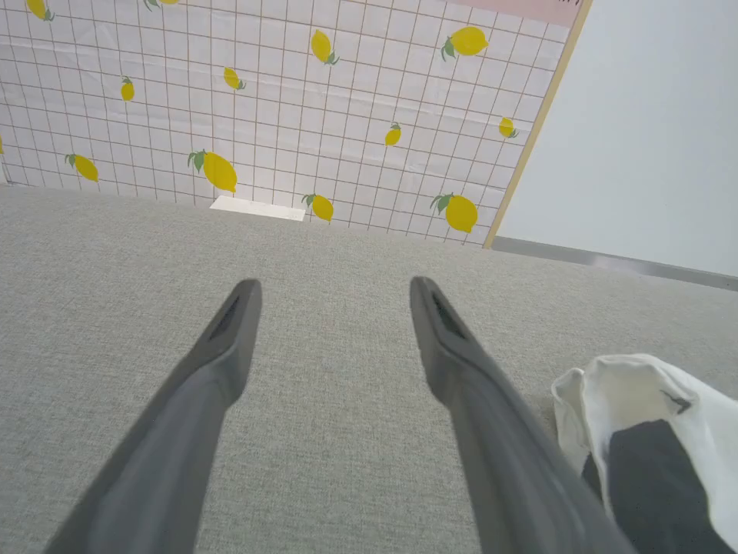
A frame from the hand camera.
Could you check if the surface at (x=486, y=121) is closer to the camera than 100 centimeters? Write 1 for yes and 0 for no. 1
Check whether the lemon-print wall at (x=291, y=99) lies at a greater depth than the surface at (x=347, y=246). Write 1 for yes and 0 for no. 1
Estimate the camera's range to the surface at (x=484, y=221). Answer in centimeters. Estimated at 89.1 centimeters.
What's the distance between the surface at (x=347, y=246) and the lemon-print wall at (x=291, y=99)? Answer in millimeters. I get 504 millimeters.
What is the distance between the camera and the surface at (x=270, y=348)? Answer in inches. Around 9.2 inches.
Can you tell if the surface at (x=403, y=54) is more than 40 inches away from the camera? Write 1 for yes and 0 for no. 0
